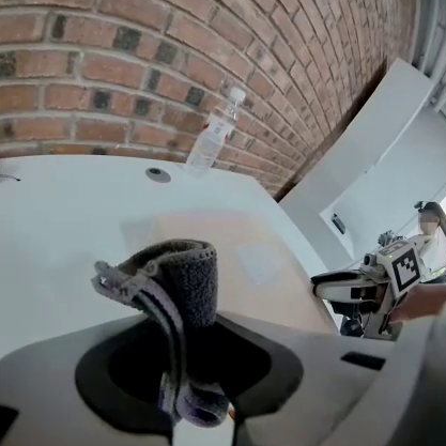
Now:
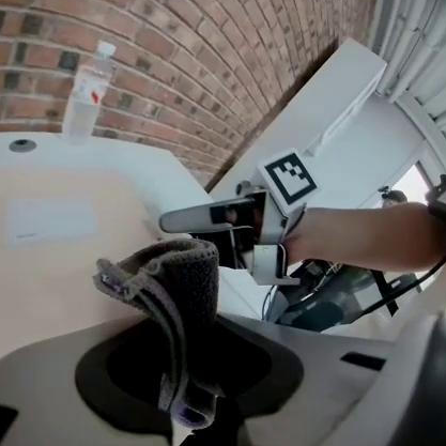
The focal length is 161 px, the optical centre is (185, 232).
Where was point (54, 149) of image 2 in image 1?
[180, 180]
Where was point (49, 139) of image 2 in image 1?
[174, 169]
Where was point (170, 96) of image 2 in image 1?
[261, 130]
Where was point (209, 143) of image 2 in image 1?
[279, 166]
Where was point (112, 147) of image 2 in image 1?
[219, 177]
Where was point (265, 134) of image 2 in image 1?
[327, 156]
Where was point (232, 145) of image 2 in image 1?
[296, 166]
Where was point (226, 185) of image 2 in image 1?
[288, 203]
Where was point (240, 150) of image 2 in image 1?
[302, 169]
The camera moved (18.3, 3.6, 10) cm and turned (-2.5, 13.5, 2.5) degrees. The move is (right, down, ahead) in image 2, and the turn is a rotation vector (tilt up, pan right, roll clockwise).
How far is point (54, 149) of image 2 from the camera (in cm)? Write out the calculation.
Match in image 1: (180, 180)
Lens distortion: too large to triangulate
Depth ≈ 26.5 cm
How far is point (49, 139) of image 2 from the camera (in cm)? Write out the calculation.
Match in image 1: (174, 169)
Lens distortion: too large to triangulate
Depth ≈ 27.2 cm
